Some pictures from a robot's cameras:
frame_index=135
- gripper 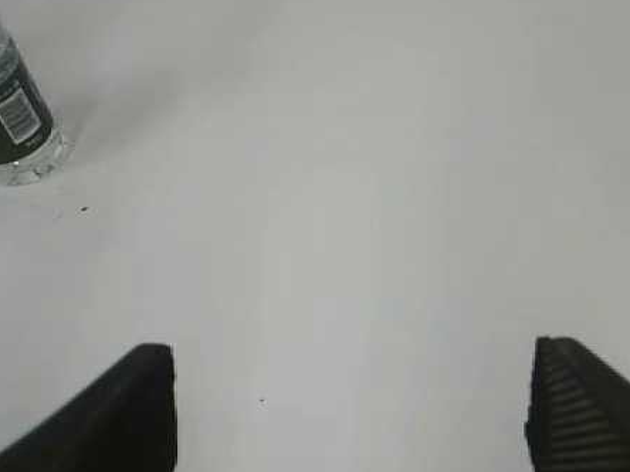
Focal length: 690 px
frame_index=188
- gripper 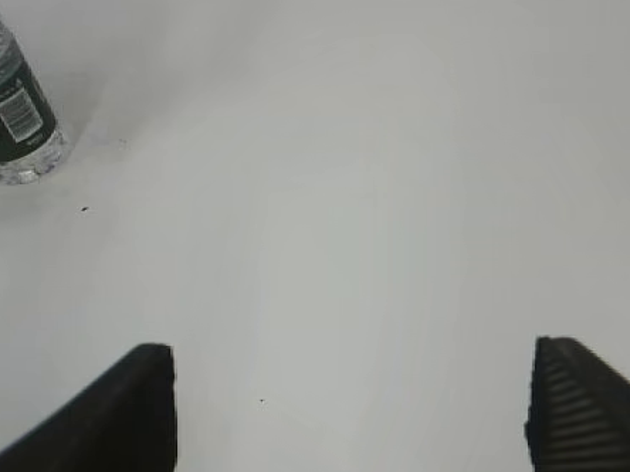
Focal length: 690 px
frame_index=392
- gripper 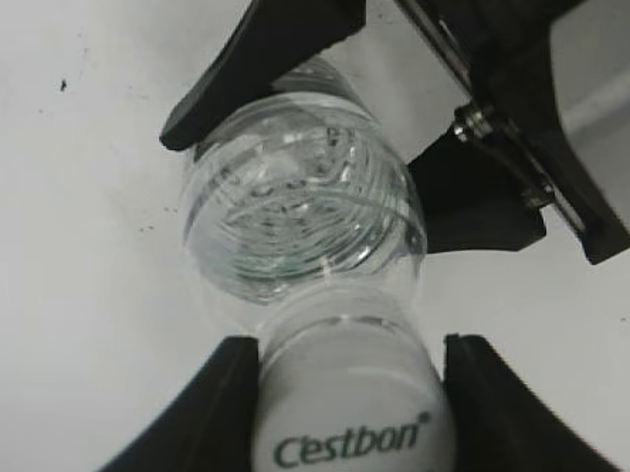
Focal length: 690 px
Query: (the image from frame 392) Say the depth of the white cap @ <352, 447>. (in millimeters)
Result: 102 millimeters
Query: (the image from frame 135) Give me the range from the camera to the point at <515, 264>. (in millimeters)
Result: 406 millimeters
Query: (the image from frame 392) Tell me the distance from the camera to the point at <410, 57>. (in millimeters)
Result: 265 millimeters
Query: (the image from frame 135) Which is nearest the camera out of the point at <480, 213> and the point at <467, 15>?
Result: the point at <480, 213>
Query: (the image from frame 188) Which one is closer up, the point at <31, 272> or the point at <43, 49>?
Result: the point at <31, 272>
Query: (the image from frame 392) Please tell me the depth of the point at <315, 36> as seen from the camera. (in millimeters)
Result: 158 millimeters
